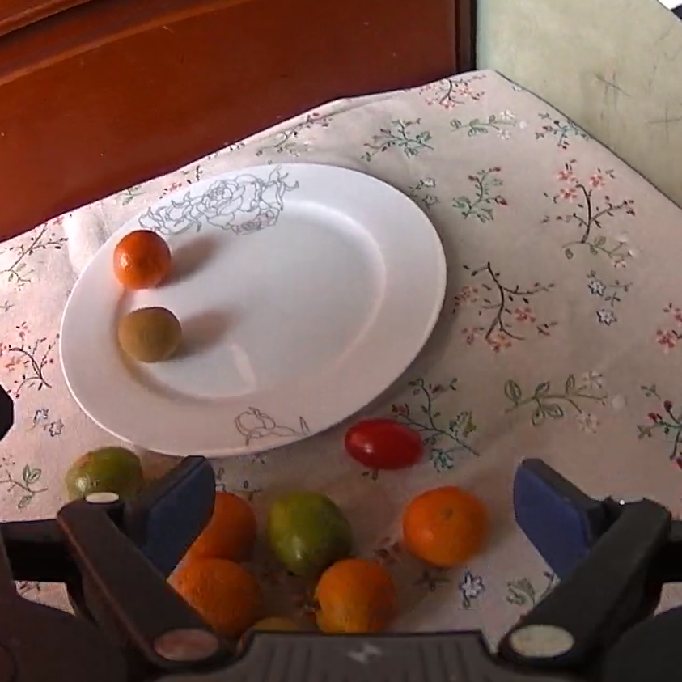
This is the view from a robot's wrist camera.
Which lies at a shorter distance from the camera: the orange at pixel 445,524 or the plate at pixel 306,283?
The orange.
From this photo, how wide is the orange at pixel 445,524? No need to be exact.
Approx. 3 centimetres.
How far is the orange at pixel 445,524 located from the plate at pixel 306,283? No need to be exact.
Approx. 16 centimetres.
